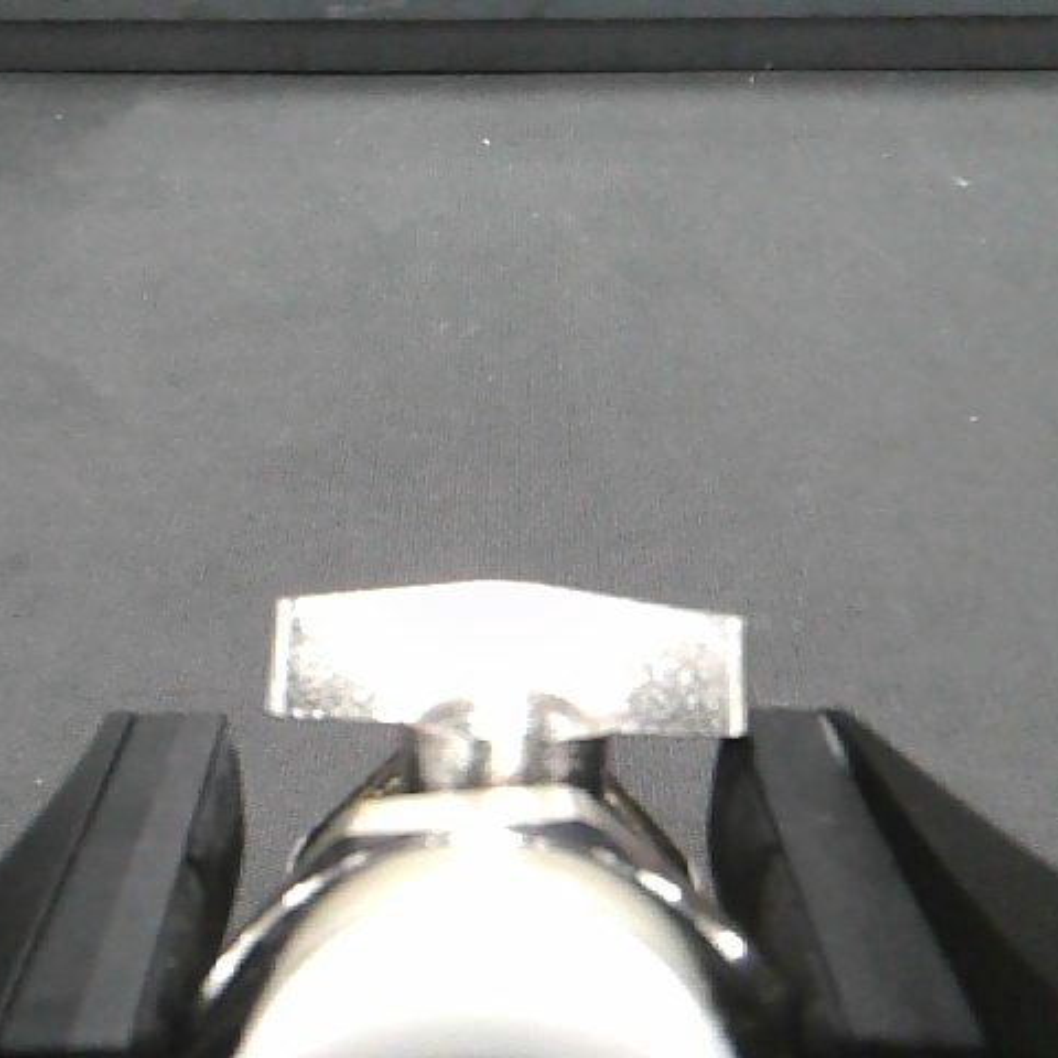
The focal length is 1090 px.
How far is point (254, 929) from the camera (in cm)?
9.1
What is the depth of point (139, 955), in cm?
8.1
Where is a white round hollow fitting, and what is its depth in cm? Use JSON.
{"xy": [470, 948], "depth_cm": 7.9}
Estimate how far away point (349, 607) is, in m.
0.120
